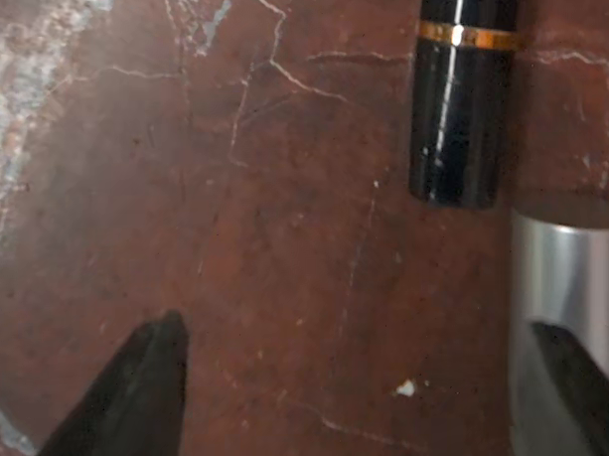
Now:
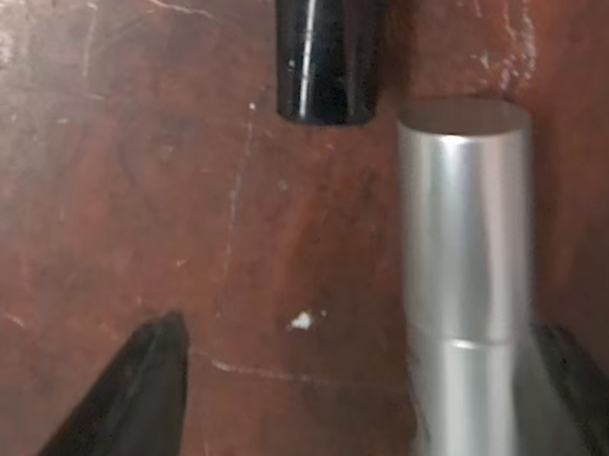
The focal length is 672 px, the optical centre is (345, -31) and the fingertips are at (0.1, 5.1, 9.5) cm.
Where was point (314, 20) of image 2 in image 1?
[447, 114]
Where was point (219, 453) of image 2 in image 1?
out of view
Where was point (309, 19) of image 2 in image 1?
[443, 113]
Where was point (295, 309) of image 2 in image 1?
[401, 376]
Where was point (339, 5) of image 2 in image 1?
[469, 103]
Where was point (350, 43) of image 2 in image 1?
[476, 136]
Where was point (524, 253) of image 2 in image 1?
out of view
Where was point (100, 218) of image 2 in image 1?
[233, 273]
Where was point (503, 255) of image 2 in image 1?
[604, 342]
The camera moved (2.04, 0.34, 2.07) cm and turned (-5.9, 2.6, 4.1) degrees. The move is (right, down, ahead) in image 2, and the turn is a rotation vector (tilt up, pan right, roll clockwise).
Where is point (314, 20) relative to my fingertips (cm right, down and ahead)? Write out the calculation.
Match in image 1: (447, 114)
Lens distortion: small
Without the rotation = (447, 114) rotated by (5.9, -2.6, -4.1) degrees = (422, 36)
Shift in x = 422 - 314 = 108 px
Pixels from centre = 422 - 345 = 77 px
Depth = (focal length * move right - pixels from centre * move ahead) / shift = (672 * 2.04 - 77 * 2.07) / 108 = (1370.88 - 159.39) / 108 = 1211.49 / 108 = 11.2 cm
Right of the camera = (x - centre x) * depth / focal length = (314 - 345) * 11.2 / 672 = -0.5 cm
Down from the camera = (y - centre y) * depth / focal length = (20 - (-31)) * 11.2 / 672 = 0.8 cm
Offset = (right, down, depth) - fingertips = (-0.5, 0.8, 11.2) - (0.1, 5.1, 9.5) = (-0.6, -4.3, 1.7) cm
Is that point where the fingertips would close? no
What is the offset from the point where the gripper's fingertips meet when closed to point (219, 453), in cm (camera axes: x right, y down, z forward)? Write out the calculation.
Match in image 1: out of view, so can't triangulate
Estimated depth: about 13.3 cm
Right of the camera: about -2.5 cm
Down from the camera: about 8.9 cm
Offset = (right, down, depth) - fingertips = (-2.5, 8.9, 13.3) - (0.1, 5.1, 9.5) = (-2.6, 3.8, 3.8) cm
Is that point where the fingertips would close? no
